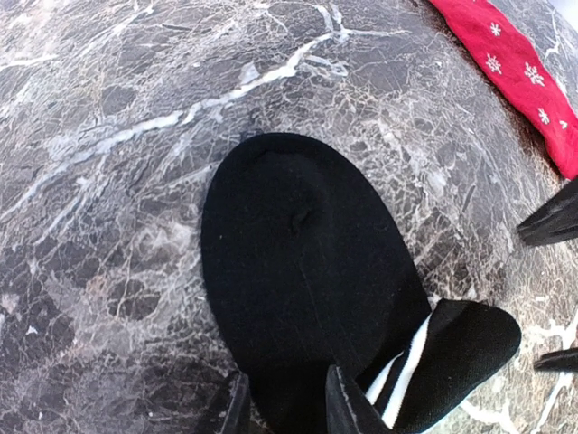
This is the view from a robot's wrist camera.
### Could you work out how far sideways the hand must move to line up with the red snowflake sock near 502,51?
right by 0.148 metres

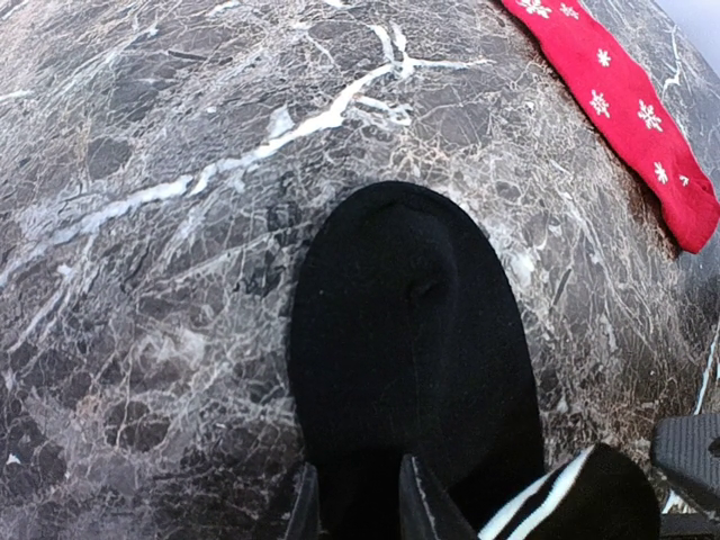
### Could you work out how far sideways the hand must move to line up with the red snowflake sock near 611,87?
right by 0.136 metres

